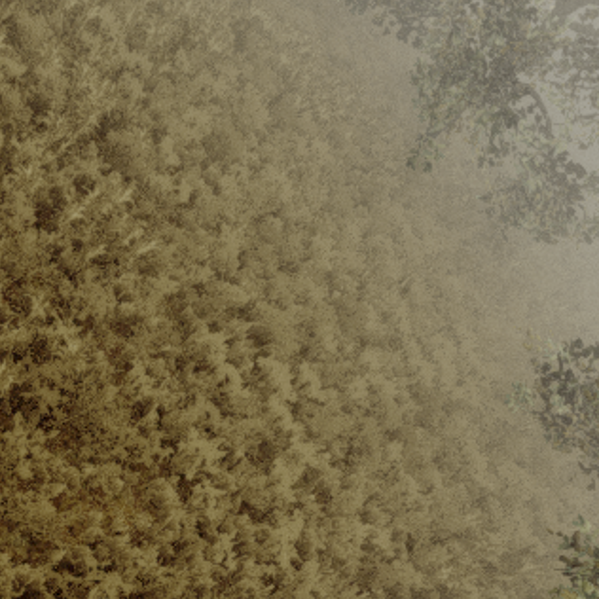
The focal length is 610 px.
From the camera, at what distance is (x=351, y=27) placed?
20668 millimetres

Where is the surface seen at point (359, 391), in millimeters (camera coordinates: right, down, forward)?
(853, 1437, 9444)

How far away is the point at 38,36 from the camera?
8.35 metres

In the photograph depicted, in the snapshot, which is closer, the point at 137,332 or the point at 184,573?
the point at 184,573

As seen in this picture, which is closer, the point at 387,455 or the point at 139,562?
the point at 139,562

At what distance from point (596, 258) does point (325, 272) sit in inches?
959

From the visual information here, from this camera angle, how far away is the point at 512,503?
1203 cm

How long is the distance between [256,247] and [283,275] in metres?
1.15

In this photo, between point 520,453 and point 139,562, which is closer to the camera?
point 139,562

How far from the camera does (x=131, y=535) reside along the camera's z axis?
18.9 feet

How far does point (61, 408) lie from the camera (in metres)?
5.41

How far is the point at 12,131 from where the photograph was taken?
7073 mm

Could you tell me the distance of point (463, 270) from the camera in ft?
54.5

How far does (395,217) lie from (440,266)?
1.56 metres

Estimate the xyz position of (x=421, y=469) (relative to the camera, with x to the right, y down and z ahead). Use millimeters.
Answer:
(1813, 2638, 9535)

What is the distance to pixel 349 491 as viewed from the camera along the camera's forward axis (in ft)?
27.7

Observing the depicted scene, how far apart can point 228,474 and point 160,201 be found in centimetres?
375

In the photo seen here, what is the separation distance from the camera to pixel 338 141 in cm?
1485

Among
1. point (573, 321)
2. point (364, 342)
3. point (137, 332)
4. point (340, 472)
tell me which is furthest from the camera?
point (573, 321)

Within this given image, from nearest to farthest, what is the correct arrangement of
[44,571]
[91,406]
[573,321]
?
1. [44,571]
2. [91,406]
3. [573,321]

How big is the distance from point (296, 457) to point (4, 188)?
15.8 ft

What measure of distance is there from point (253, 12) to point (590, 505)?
46.0 ft

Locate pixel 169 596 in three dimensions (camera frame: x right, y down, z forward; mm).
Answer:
(-1199, 2776, 5258)
